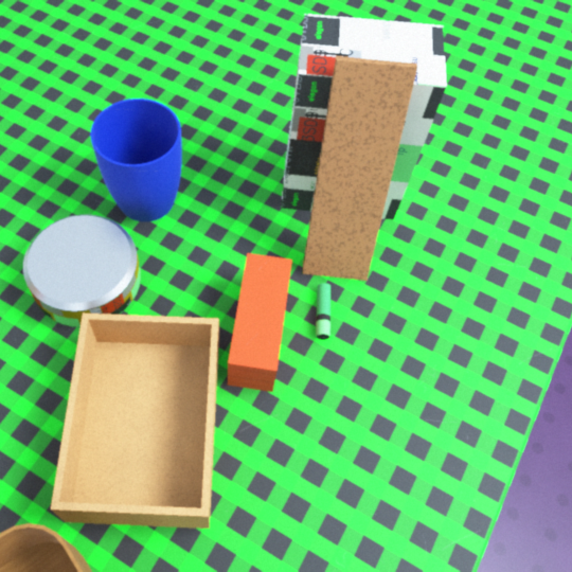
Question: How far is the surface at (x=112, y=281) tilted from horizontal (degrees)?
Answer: approximately 1°

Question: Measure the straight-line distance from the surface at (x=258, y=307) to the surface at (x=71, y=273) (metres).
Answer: approximately 0.14 metres

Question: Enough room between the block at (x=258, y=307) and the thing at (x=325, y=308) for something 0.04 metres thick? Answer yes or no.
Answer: no

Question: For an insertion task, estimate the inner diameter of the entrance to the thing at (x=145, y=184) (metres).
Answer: approximately 0.06 metres

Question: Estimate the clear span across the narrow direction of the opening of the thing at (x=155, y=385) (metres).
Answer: approximately 0.09 metres

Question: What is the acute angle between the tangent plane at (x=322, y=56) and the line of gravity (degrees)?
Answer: approximately 90°

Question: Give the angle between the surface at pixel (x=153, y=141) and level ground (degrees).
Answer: approximately 84°

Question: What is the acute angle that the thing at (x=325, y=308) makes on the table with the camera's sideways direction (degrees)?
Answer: approximately 88°

